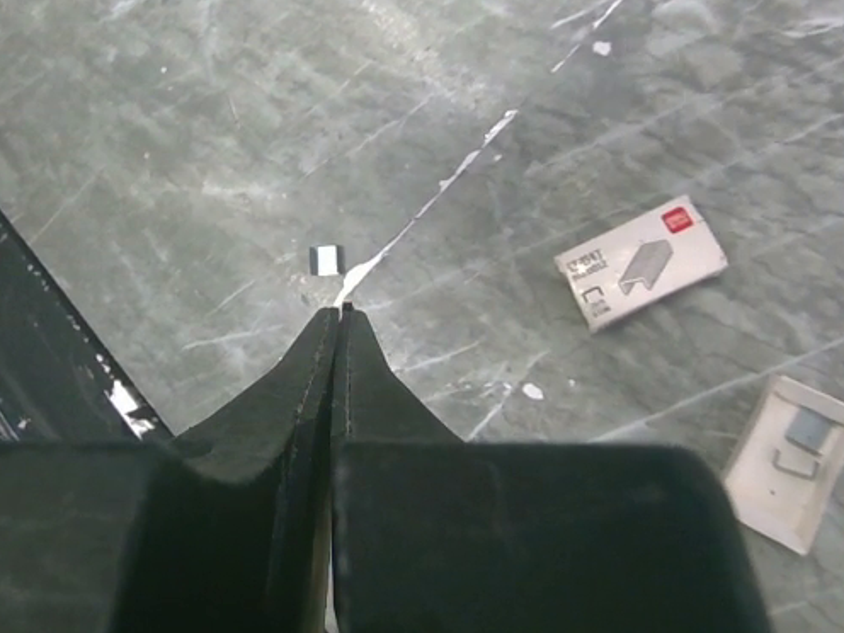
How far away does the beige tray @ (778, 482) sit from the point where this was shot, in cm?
Roughly 23.6 cm from the viewpoint.

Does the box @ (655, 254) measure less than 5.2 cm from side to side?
Yes

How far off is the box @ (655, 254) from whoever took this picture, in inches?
Depth: 9.5 in.

